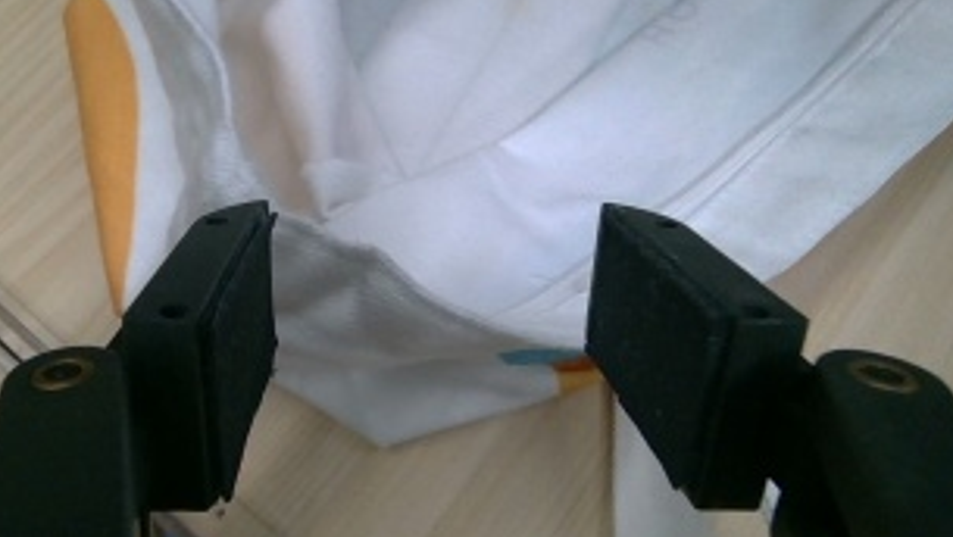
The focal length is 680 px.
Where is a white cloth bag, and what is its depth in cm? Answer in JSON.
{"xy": [442, 60], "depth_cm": 23.3}
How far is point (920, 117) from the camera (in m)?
0.178
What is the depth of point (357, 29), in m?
0.237
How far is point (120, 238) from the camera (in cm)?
16.7
